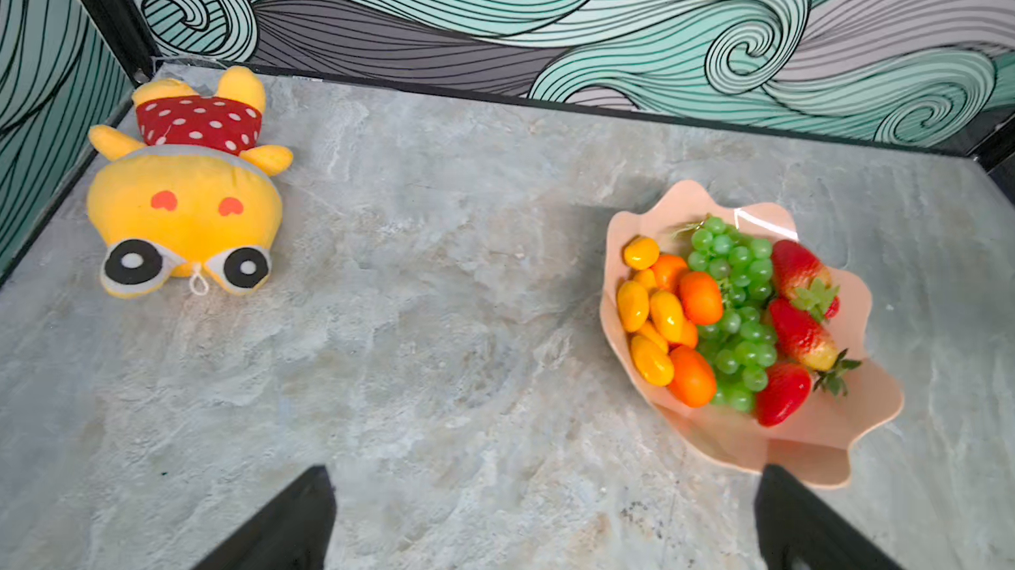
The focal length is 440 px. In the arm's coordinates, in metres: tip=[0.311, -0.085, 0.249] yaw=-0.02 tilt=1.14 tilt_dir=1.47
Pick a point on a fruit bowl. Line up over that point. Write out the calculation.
Fruit bowl: pixel (808, 443)
Spot straight below the gripper: (478, 560)
Error right in the image ~ 0.240 m
Error up in the image ~ 0.066 m
Image right, in the arm's axes = (cos(yaw), sin(yaw)) = (cos(-0.02), sin(-0.02)) = (1.000, -0.020)
Image up, in the arm's axes = (-sin(yaw), cos(yaw)) = (0.020, 1.000)
Move = error right * image right + error up * image up = 0.240 * (1.000, -0.020) + 0.066 * (0.020, 1.000) = (0.241, 0.061) m
Goal = tip + move = (0.311, -0.085) + (0.241, 0.061) = (0.552, -0.024) m
Distance to move = sqrt(0.241**2 + 0.061**2) = 0.249 m
Lined up to begin with (within 0.02 m)? 0.249 >= 0.02, so no
